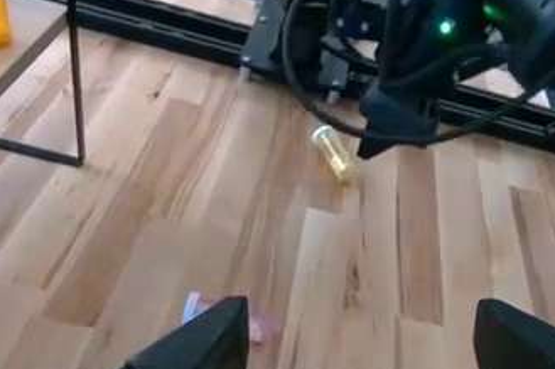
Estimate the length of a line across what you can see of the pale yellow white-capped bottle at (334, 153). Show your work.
True size ≈ 6.6 cm
Opposite edges: (319, 129), (352, 180)
Size in pixels = √((352 - 319)² + (180 - 129)²) = 61 px
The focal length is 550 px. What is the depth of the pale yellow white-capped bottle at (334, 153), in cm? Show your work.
Distance from the camera = focal length · true size / size in pixels = 550 · 6.6 / 61 = 59.5 cm
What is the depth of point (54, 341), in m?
0.37
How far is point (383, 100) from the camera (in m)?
0.41
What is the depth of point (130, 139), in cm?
52.3
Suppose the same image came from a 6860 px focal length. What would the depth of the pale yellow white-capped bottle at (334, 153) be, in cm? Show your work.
Distance from the camera = focal length · true size / size in pixels = 6860 · 6.6 / 61 = 742.2 cm
